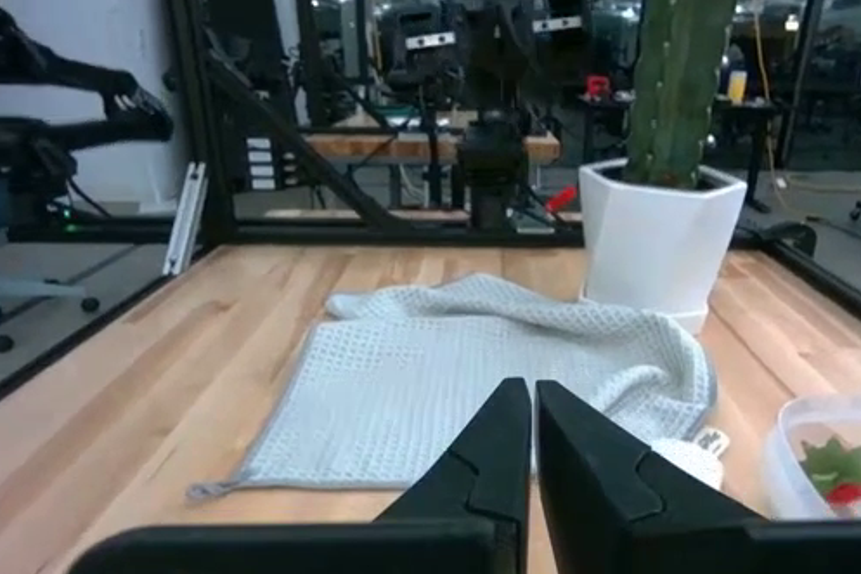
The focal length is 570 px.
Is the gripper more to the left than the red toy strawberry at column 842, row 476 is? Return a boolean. true
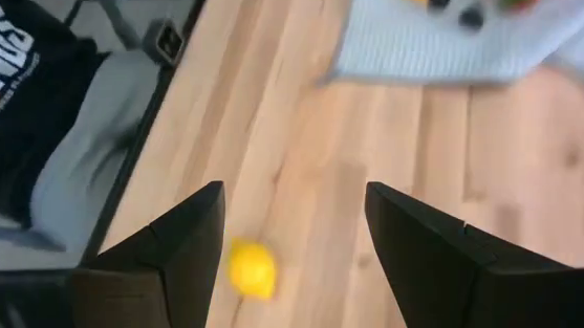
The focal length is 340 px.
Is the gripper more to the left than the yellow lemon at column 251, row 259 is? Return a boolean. false
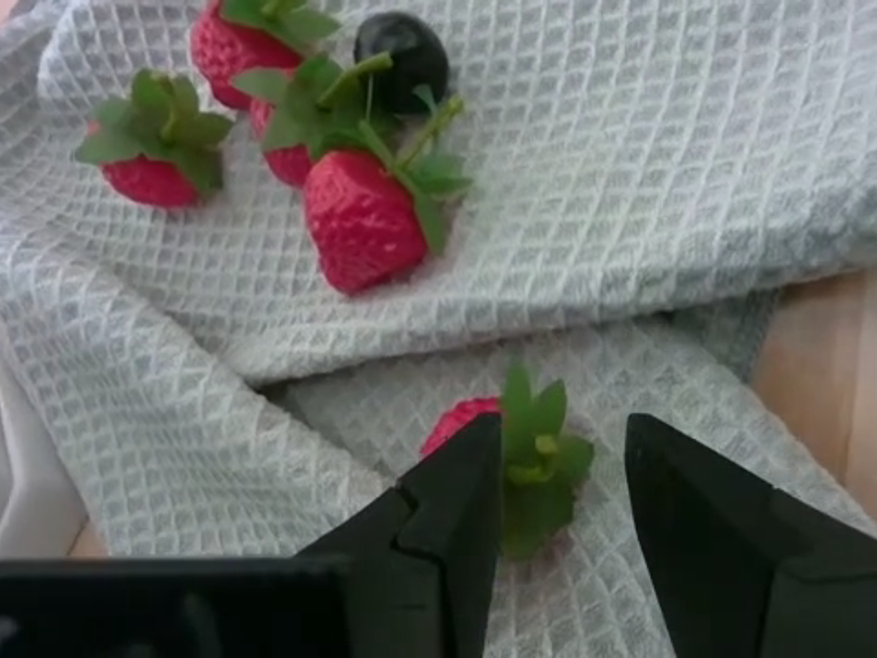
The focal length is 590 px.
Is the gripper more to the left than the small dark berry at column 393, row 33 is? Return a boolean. false
